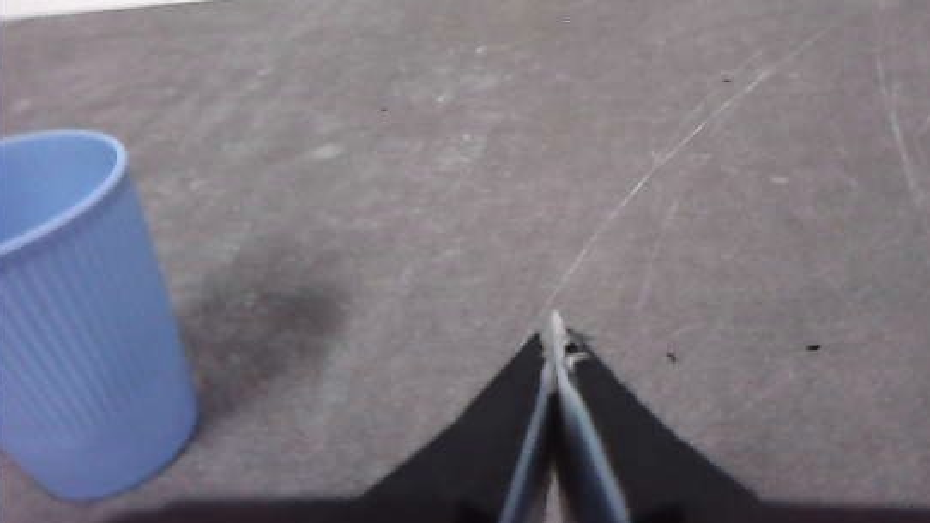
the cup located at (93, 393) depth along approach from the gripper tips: 92mm
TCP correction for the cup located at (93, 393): left by 145mm / down by 72mm
